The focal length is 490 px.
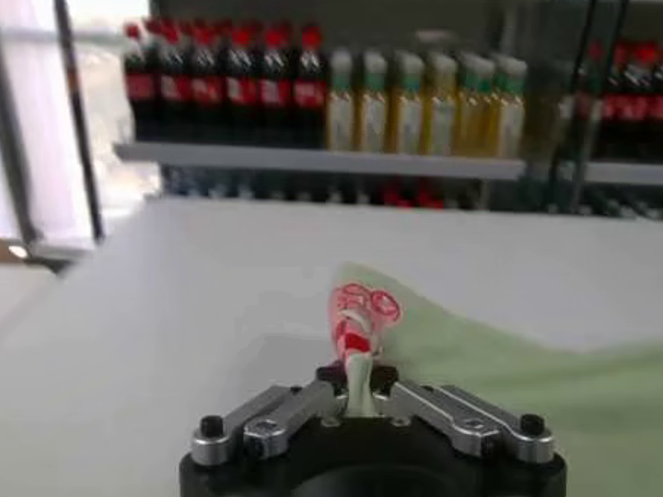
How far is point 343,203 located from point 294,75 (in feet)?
1.096

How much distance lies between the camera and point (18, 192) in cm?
176.8

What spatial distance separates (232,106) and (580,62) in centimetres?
67.5

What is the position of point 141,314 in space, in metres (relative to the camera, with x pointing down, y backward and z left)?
(0.047, -0.343, 0.136)

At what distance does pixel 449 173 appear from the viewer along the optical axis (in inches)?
41.97

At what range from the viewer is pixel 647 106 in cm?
103.0

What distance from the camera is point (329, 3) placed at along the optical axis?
121.8 cm

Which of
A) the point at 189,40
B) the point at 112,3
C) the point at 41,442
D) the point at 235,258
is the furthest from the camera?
the point at 112,3

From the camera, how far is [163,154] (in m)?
1.048

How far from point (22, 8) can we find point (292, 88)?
1.142m

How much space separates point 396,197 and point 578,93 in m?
0.430

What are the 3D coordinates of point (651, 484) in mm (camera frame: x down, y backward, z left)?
(117, -238, -160)

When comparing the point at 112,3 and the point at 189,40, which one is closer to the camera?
the point at 189,40

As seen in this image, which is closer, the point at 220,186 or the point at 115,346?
the point at 115,346

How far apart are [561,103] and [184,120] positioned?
76.6 centimetres

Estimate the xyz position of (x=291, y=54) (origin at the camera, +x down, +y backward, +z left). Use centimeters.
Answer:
(-39.8, -100.1, 8.3)

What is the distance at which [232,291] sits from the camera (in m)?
0.377

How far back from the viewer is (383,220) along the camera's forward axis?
0.516 meters

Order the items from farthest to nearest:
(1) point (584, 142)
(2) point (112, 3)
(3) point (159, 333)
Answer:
1. (2) point (112, 3)
2. (1) point (584, 142)
3. (3) point (159, 333)

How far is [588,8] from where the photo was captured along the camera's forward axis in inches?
33.34

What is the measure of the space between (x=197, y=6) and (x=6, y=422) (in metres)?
1.230

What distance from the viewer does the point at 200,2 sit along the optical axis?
1233mm

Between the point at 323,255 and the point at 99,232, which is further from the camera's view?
the point at 99,232
